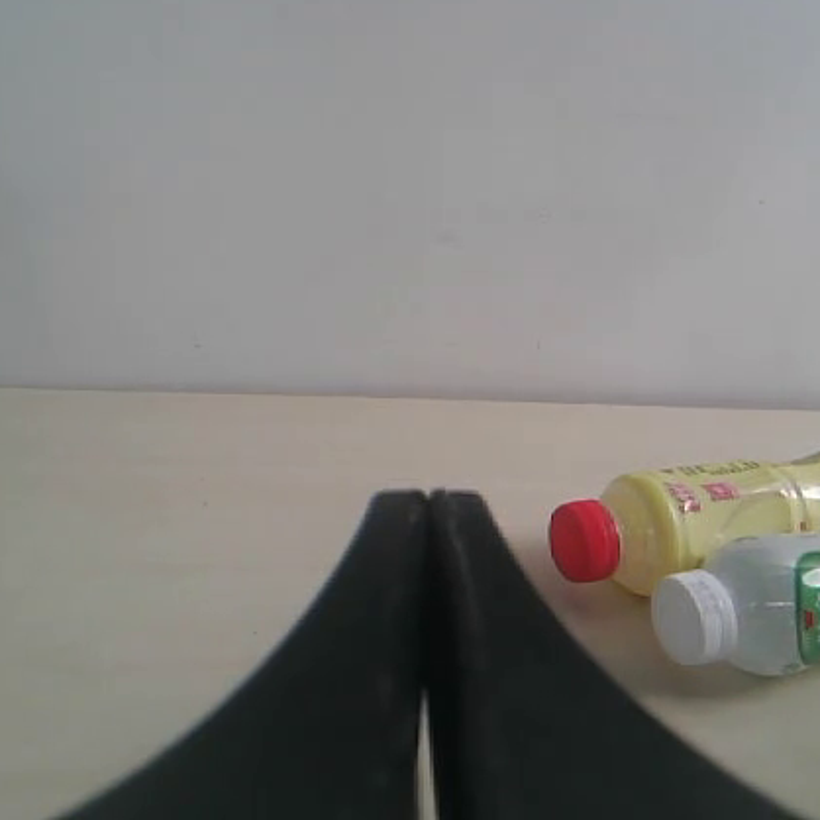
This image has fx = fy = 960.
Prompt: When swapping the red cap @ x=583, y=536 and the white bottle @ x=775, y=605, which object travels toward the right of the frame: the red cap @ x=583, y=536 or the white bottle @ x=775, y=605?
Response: the red cap

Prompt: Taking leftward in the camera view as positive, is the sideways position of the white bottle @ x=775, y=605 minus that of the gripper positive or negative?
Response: negative

